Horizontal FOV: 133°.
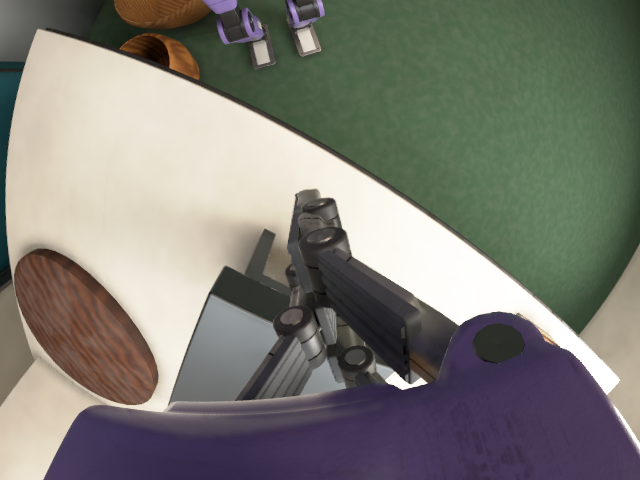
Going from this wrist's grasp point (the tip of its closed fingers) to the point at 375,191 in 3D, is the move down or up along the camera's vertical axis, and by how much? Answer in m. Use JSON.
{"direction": "up", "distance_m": 0.072}

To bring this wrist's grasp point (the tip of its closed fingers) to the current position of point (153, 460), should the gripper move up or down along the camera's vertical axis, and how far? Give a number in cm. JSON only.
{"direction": "down", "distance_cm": 1.6}

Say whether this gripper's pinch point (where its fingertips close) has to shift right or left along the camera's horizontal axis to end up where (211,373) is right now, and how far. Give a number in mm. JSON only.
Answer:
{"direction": "left", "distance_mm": 76}

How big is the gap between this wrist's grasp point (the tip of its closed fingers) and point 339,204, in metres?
0.199

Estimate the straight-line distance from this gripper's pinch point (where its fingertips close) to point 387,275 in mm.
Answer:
252

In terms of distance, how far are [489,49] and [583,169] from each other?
1.050 meters

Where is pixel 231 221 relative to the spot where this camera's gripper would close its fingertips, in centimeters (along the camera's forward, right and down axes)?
(19.5, -11.4, -3.6)

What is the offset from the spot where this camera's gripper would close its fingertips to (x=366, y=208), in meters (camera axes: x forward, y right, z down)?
(0.192, 0.057, -0.052)

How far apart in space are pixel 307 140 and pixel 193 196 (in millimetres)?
161

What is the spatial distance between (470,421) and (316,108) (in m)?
1.248

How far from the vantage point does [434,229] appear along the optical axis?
351 millimetres

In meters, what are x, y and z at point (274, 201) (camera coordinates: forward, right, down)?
(0.333, -0.056, -0.047)

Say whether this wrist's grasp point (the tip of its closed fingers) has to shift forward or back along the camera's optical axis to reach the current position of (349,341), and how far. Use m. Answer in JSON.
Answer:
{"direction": "back", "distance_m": 0.032}

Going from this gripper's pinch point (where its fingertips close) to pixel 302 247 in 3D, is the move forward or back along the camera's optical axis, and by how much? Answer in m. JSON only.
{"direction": "back", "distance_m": 0.068}

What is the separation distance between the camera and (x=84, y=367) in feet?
1.438

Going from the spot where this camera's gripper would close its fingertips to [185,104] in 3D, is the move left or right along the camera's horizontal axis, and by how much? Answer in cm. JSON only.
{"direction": "left", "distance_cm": 16.4}

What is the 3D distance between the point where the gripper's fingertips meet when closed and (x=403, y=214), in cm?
22.7

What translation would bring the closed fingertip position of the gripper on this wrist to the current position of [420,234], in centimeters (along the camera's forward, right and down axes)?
(20.7, 13.4, -2.0)

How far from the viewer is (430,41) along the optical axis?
97.8 centimetres

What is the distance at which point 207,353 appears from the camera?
0.158 metres
